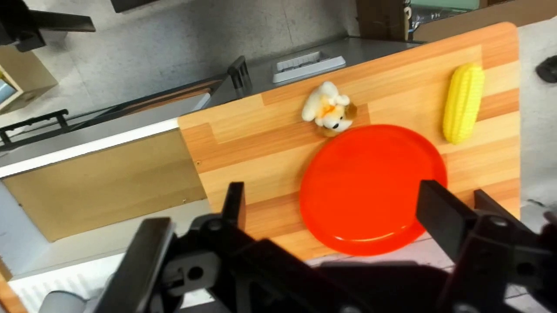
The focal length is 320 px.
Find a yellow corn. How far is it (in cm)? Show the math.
Pixel: (464, 104)
Edges: (453, 144), (472, 62)
Apparent span = √((472 - 453)² + (144 - 62)²) = 84 px
Real span ≈ 9.0 cm
Distance = focal length × real span / apparent span = 320 × 9.0 / 84 = 34.3 cm
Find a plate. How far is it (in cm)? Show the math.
Pixel: (370, 191)
Edges: (339, 251), (402, 127)
Apparent span = √((402 - 339)² + (251 - 127)²) = 139 px
Real span ≈ 18.5 cm
Distance = focal length × real span / apparent span = 320 × 18.5 / 139 = 42.6 cm
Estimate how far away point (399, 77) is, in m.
0.367
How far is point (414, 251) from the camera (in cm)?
44.2
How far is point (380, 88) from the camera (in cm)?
37.1
